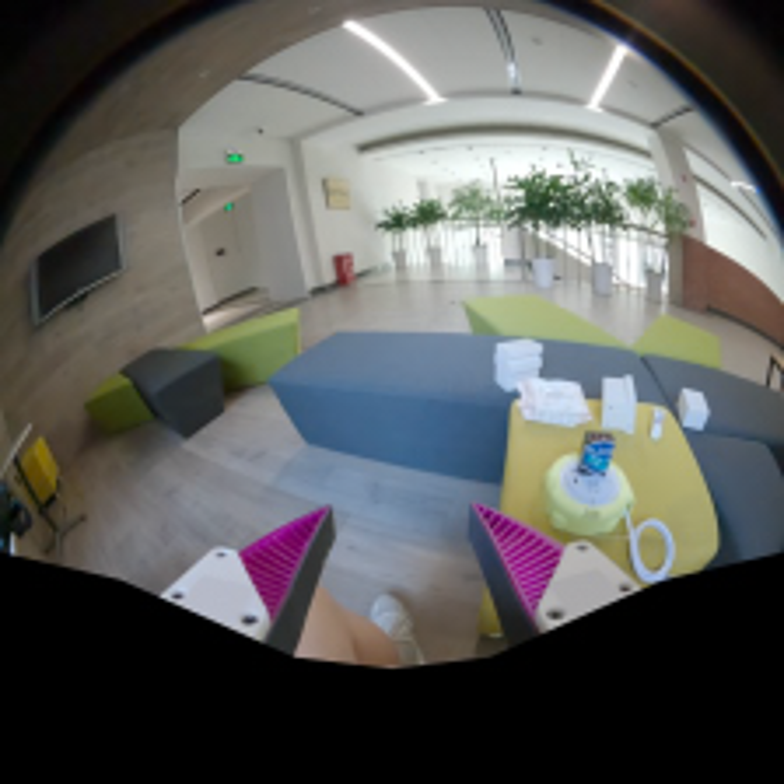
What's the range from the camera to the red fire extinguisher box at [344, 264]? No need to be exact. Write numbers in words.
Five hundred eleven centimetres.
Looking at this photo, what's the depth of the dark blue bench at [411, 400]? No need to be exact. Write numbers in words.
Eighty-four centimetres.
